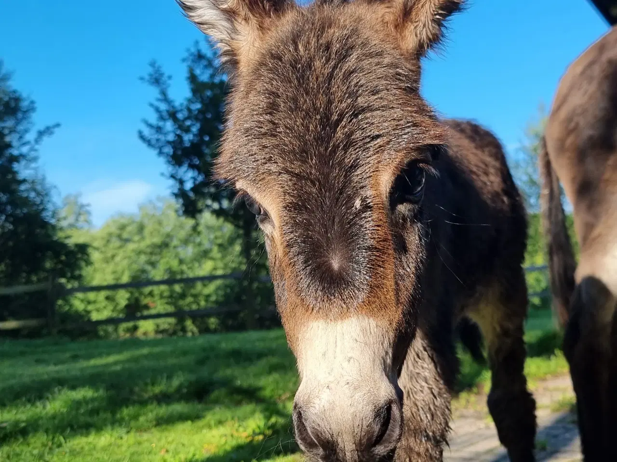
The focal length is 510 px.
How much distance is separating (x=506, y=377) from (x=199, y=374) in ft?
12.0

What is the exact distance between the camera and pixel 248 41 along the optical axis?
9.09ft

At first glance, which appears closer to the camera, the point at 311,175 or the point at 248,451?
the point at 311,175

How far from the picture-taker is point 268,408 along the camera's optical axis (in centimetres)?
512

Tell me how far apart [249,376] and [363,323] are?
15.5 feet

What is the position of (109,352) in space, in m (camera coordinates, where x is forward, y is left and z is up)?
(9.17, 3.58, -2.19)

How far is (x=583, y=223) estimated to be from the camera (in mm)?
3025

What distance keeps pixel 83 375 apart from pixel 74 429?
2049 mm

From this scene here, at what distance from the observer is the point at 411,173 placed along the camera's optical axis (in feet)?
7.09

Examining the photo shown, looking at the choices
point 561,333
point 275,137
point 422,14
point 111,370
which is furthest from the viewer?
point 111,370

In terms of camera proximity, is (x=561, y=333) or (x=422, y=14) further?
(x=561, y=333)

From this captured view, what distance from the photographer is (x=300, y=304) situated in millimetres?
1896

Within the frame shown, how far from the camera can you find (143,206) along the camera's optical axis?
3259 centimetres

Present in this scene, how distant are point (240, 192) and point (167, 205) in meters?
28.5

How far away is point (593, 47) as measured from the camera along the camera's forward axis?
3381 millimetres

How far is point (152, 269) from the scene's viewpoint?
2572 cm

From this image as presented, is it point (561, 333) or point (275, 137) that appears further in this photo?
point (561, 333)

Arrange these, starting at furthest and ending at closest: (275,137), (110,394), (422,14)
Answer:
(110,394) > (422,14) > (275,137)

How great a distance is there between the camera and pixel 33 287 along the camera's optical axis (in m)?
14.2

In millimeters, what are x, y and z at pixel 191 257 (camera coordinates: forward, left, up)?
(25281, 5807, -1300)

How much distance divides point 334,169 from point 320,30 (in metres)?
0.80

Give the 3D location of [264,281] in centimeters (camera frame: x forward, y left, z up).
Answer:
(1563, 133, -154)

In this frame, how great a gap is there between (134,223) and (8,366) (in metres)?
23.2
